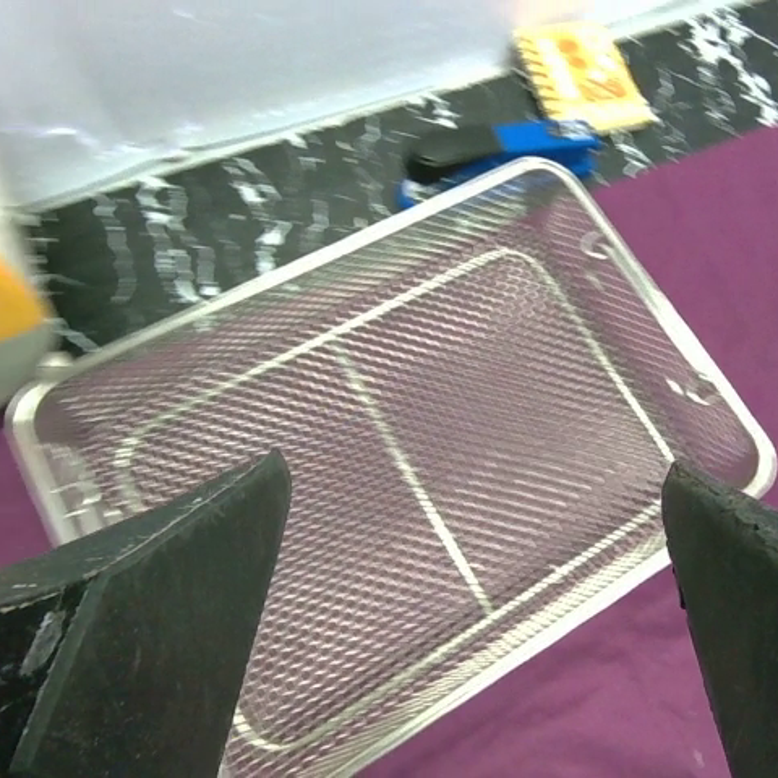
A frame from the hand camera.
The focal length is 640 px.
**Question:** left or right to line up w/ the blue stapler at (446, 158)?
**Answer:** Left, I think.

**Question:** How far forward of the tool tip is the blue stapler at (446, 158), along the tool axis?
**Answer:** That'd be 30.4 centimeters.

